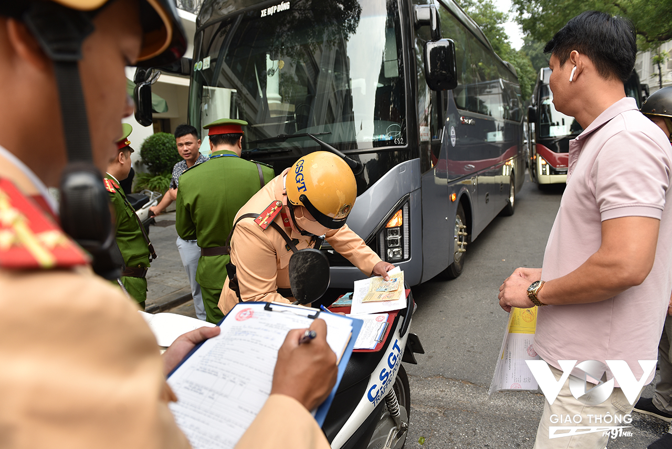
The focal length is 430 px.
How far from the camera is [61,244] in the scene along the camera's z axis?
501mm

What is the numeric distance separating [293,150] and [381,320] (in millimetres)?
2684

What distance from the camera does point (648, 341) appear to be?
1574mm

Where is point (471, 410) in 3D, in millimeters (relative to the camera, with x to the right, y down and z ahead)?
(964, 1327, 3076)

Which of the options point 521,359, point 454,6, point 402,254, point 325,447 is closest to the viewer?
point 325,447

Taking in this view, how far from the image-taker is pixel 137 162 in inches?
521

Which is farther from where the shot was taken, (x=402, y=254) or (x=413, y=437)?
(x=402, y=254)

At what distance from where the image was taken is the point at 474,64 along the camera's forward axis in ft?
23.3

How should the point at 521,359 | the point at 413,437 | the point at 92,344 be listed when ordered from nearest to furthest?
the point at 92,344 → the point at 521,359 → the point at 413,437

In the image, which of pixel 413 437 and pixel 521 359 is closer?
pixel 521 359

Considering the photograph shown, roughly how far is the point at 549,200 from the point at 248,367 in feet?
43.5

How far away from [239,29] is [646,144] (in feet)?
14.2

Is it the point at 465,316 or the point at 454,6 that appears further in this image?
the point at 454,6

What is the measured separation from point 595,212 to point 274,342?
47.9 inches

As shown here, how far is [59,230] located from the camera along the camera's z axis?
20.6 inches

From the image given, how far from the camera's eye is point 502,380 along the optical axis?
1.96 metres

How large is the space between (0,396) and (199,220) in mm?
3356

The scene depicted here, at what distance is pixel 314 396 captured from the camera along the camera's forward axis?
2.95ft

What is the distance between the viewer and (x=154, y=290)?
595cm

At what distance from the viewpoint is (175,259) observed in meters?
7.52

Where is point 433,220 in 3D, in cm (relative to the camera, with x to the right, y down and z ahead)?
(109, -4, 482)

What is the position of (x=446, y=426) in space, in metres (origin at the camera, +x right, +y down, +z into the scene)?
(0.75, 1.37, 2.93)

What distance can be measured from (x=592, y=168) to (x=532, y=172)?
15.9 metres
